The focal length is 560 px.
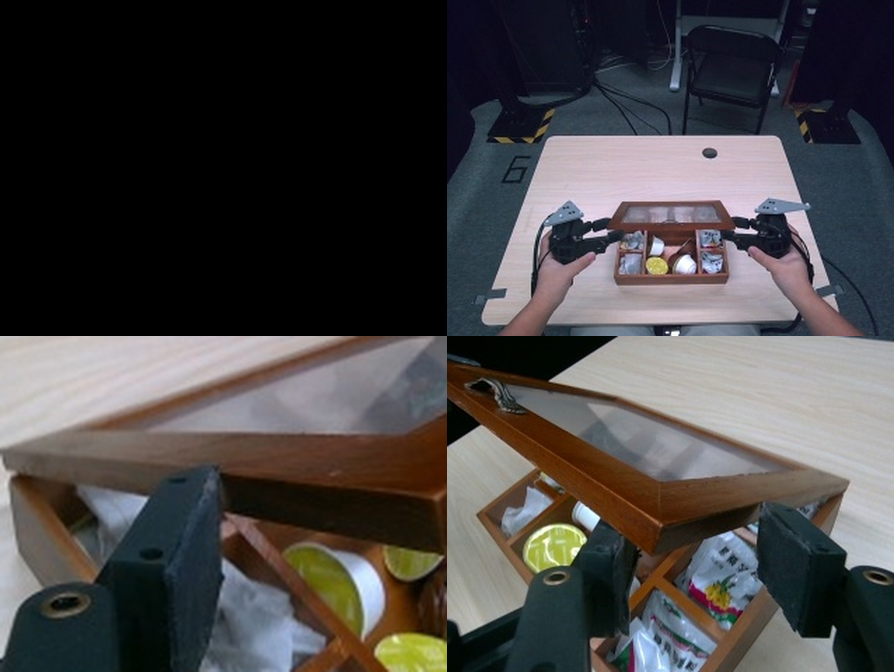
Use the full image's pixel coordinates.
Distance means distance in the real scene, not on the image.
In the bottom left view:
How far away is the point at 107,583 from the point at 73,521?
0.176 meters

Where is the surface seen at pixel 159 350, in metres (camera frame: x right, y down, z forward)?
(-0.042, -0.103, 0.381)

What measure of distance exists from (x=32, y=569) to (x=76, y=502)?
41 millimetres

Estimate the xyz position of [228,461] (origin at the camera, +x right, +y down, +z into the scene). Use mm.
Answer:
(1, -9, 115)

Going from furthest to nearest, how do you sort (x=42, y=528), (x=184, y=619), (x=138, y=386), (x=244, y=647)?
1. (x=138, y=386)
2. (x=42, y=528)
3. (x=244, y=647)
4. (x=184, y=619)

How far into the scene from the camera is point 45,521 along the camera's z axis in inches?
8.58

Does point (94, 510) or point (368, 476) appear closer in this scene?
point (368, 476)

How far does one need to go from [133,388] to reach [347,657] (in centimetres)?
21.9

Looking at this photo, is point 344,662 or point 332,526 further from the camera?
point 344,662

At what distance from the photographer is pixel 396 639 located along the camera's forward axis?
23.4cm

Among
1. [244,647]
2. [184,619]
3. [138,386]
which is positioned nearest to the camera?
[184,619]

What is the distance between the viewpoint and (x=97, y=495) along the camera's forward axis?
23.3 centimetres

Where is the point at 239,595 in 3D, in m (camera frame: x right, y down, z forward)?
(0.007, 0.035, 0.215)

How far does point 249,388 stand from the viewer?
0.268m

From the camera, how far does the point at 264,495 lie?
9.6 centimetres

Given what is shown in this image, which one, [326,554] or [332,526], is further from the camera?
[326,554]

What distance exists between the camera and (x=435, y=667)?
221mm

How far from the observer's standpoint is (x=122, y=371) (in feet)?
1.180

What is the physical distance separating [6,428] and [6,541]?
74 millimetres

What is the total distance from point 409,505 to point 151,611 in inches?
1.42

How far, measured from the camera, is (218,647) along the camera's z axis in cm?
20.1

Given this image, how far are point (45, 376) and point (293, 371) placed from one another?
151 mm

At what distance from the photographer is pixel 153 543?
3.08 inches
